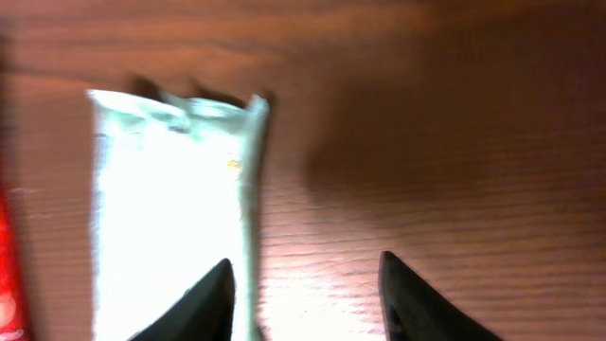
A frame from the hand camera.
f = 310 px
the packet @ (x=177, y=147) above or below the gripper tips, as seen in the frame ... above
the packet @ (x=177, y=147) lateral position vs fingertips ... left by 65 millimeters
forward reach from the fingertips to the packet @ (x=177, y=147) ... 80 millimeters
